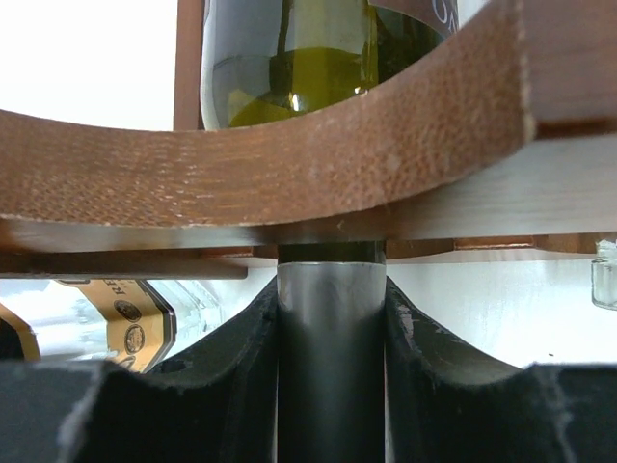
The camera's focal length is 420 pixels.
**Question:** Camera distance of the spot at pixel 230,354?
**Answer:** Somewhere near 8.2 cm.

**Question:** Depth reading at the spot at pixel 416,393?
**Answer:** Estimated at 7.2 cm.

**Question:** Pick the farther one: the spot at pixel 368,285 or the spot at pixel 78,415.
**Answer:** The spot at pixel 368,285 is deeper.

